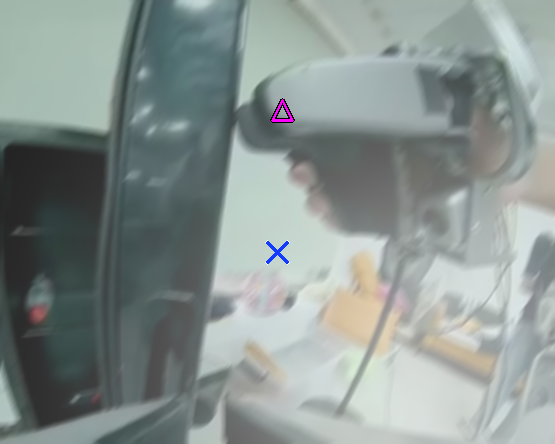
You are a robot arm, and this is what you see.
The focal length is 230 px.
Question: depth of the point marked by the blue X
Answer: 1717 millimetres.

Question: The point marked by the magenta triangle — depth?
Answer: 105 millimetres.

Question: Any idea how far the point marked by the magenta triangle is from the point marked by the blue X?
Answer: 1634 millimetres.

